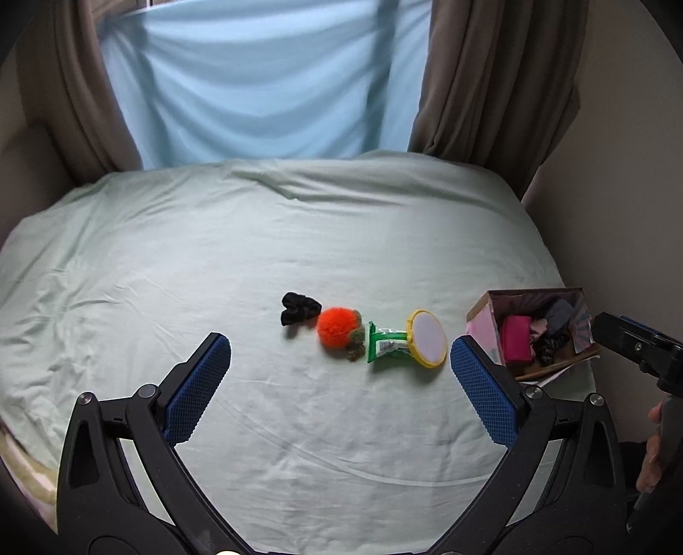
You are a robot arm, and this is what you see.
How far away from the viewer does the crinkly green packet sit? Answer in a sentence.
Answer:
It's roughly 409 millimetres from the lens.
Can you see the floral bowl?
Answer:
no
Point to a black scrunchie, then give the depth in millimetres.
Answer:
<299, 308>, 455 millimetres
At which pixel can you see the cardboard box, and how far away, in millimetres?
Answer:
<483, 308>, 418 millimetres
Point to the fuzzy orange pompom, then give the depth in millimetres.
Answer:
<337, 327>, 425 millimetres
